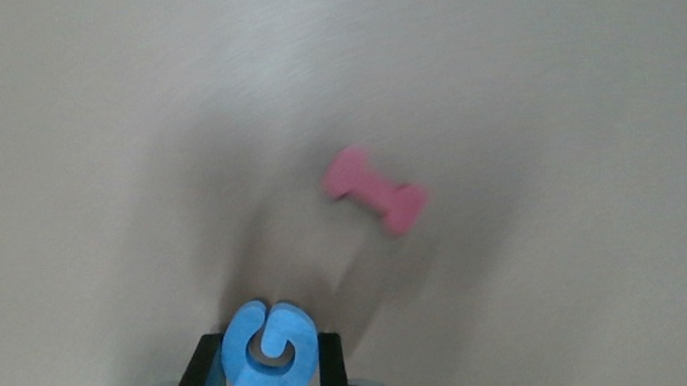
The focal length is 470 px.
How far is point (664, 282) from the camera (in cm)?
15.5
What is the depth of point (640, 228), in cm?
15.3
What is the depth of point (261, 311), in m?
0.147
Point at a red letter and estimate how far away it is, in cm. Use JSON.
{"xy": [376, 191], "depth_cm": 15.1}
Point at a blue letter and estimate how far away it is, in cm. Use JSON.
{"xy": [270, 352], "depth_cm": 14.6}
